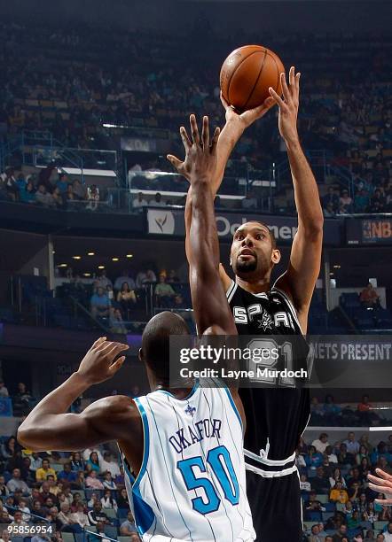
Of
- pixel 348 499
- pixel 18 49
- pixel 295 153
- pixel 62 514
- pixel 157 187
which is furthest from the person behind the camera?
pixel 18 49

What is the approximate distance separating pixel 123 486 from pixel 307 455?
3.53m

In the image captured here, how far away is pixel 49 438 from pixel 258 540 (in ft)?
5.42

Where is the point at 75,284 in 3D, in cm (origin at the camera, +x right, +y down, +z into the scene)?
(-247, 28, 1967)

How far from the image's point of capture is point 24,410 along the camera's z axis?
17000 millimetres

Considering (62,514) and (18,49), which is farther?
(18,49)

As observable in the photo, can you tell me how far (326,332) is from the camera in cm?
1967

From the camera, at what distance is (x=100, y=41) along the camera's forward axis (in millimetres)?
26828

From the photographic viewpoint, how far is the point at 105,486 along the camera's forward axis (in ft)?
48.3

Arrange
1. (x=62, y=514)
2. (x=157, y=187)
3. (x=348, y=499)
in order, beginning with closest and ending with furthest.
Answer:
(x=62, y=514)
(x=348, y=499)
(x=157, y=187)

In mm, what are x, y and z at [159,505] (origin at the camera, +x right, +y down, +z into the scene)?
(-125, 795, 3244)

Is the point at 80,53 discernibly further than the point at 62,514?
Yes

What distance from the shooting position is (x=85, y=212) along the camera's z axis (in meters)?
20.1

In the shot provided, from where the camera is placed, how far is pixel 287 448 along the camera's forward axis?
15.1ft

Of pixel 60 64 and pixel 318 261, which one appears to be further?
pixel 60 64

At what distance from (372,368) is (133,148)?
7.59m

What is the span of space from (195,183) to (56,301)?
15.8 meters

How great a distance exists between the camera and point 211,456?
3.34m

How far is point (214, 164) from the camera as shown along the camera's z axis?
3.71 meters

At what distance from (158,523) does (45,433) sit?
502 mm

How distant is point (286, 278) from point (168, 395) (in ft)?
5.65

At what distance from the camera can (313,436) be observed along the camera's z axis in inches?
725

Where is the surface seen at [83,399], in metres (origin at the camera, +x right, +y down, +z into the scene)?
(-2.30, 2.65, 19.66)
